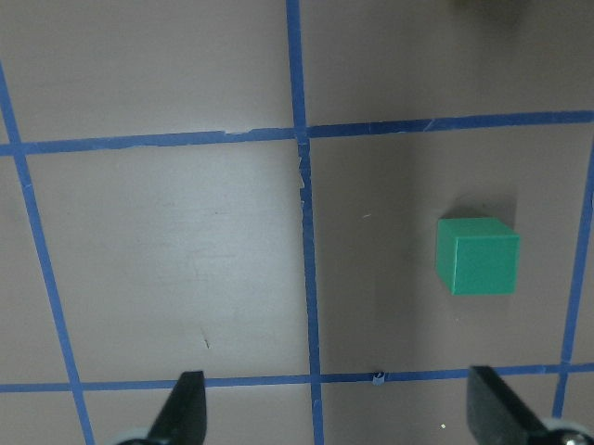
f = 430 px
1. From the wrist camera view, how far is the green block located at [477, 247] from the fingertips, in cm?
21.2
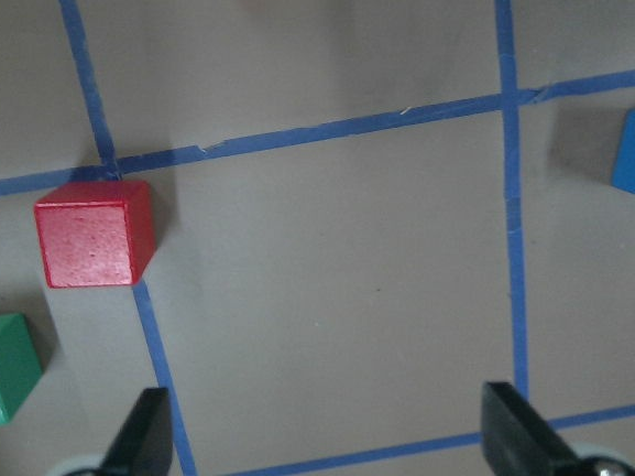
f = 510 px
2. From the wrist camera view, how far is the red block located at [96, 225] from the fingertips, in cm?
16.4
